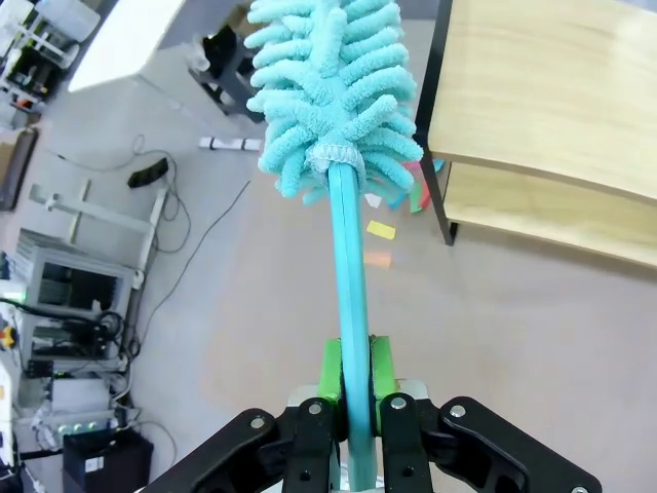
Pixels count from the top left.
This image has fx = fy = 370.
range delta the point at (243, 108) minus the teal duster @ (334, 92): 173.7 cm
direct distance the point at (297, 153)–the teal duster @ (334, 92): 2.5 cm
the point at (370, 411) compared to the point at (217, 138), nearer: The point at (370, 411)
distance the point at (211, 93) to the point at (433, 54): 190.1 cm
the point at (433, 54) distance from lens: 26.1 cm
